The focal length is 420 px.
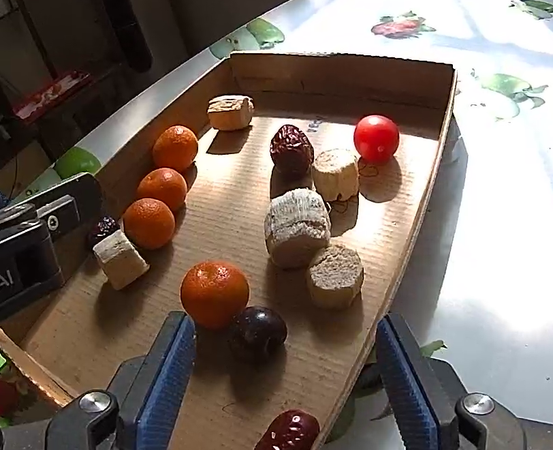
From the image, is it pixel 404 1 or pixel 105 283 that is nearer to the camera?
pixel 105 283

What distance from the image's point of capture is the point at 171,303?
0.729ft

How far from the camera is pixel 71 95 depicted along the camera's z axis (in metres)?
1.295

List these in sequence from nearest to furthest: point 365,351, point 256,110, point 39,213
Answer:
1. point 39,213
2. point 365,351
3. point 256,110

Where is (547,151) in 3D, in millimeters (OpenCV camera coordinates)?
(184, -49, 237)

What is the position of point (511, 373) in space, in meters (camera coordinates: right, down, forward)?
(0.102, 0.066, 0.154)

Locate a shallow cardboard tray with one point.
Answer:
(426, 177)

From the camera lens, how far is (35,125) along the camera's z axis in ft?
4.151

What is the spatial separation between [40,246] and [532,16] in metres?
0.536

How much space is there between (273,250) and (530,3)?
499mm

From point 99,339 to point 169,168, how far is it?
0.132m

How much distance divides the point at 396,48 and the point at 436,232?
23.9 centimetres

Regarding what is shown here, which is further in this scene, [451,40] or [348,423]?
[451,40]

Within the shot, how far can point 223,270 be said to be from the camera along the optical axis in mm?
197

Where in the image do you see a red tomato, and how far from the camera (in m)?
(376, 137), 0.246 m

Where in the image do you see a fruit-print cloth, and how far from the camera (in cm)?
(528, 164), 23.3 cm

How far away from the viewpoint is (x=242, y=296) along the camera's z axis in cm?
19.5

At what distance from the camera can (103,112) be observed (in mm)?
1699

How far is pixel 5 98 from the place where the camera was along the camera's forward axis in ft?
5.122

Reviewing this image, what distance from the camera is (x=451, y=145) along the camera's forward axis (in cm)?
26.3

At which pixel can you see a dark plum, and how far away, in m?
(257, 334), 0.177 m
